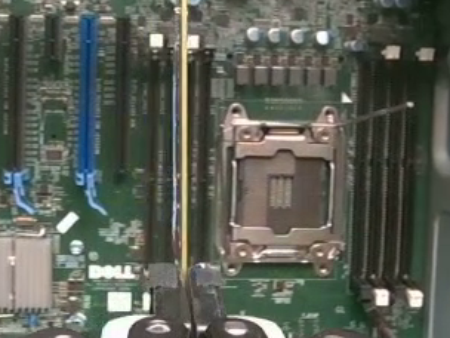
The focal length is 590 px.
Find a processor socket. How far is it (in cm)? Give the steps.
Position in the image: (281, 171)
Opposite edges: (280, 260), (282, 121)
Size in the image = √((282 − 280)² + (260 − 121)²) = 139 px
Physical size ≈ 8.3 cm
Distance from the camera = focal length × physical size ÷ size in the image = 590 × 8.3 ÷ 139 = 35.2 cm
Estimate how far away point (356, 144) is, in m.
0.349
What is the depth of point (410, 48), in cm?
33.5
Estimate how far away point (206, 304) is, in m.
0.131
